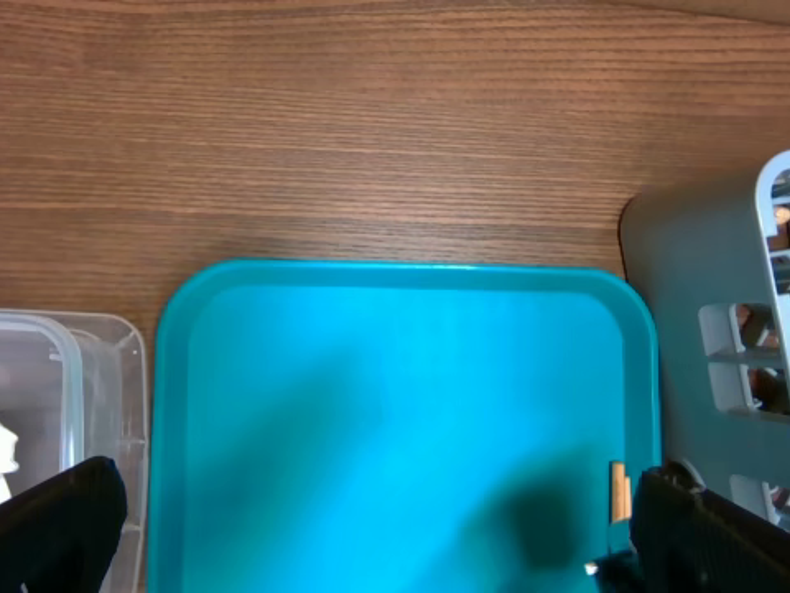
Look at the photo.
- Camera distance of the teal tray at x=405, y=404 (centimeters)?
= 32.3
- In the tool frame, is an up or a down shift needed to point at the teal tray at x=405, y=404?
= down
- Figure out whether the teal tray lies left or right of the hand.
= right
